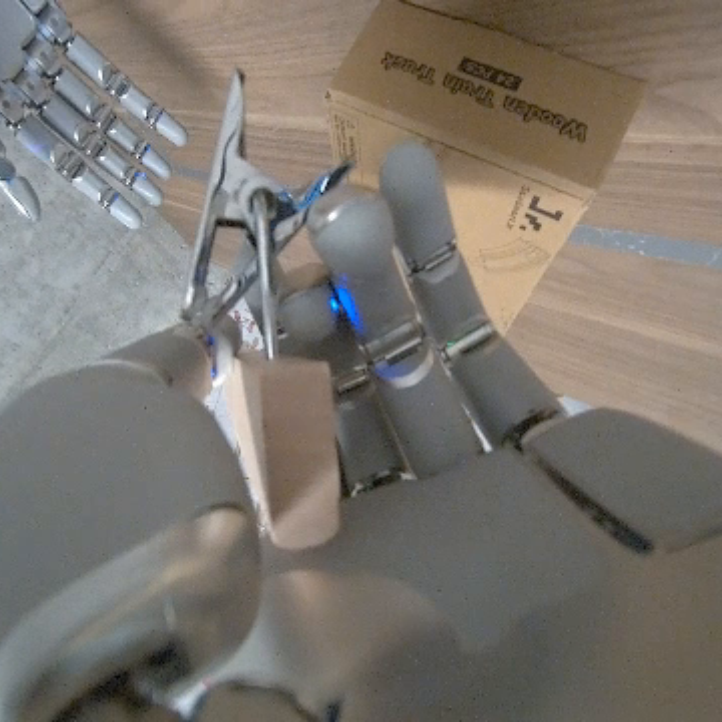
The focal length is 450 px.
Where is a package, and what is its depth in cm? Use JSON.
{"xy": [520, 113], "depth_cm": 21.3}
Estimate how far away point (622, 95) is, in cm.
21.0
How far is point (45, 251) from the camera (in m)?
0.734
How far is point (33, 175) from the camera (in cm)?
68.9
